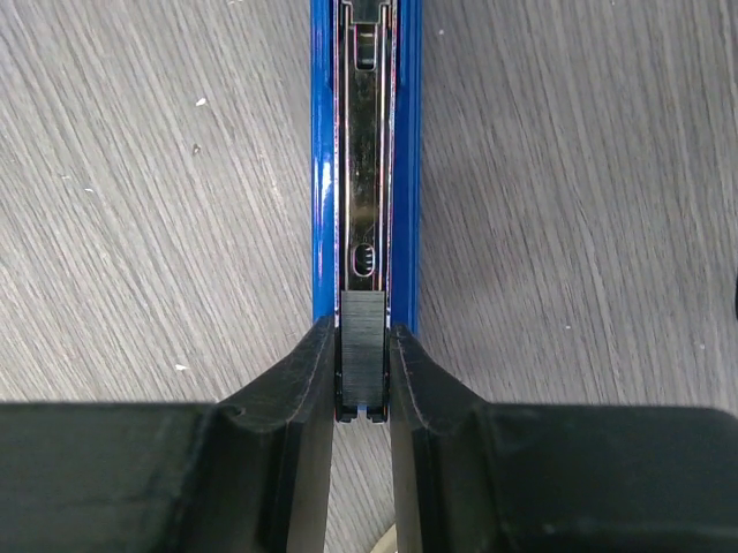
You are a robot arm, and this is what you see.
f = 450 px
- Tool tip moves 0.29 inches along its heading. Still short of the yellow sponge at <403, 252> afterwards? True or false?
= yellow sponge not visible
- how far ahead along the gripper direction is the stapler at <360, 173>
In inches, please.
= 0.7
